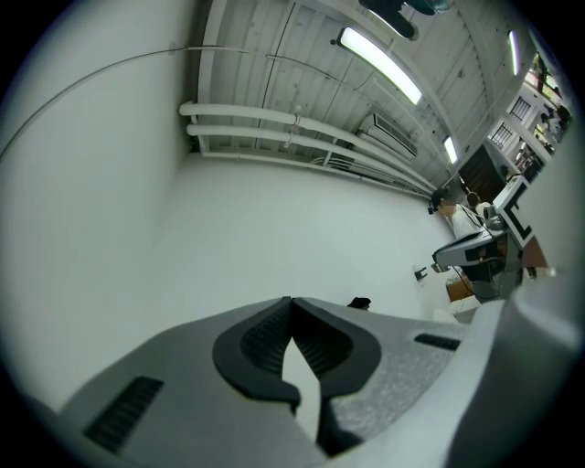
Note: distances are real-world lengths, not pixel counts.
The straight-line distance between point (279,105) and point (399,172) is 228.1 centimetres.
The range from the camera to point (399,172) is 202.0 centimetres.
The depth of point (360,152) is 160.1 centimetres.
From the camera's viewpoint, the farther of point (298,247) and point (279,105) is point (279,105).
The camera sees point (330,248) at a depth of 102.9 centimetres.
Between point (298,247) and point (202,205), the distance is 76.0 centimetres.
The estimated depth of point (326,186) from the camera is 153.3 centimetres.
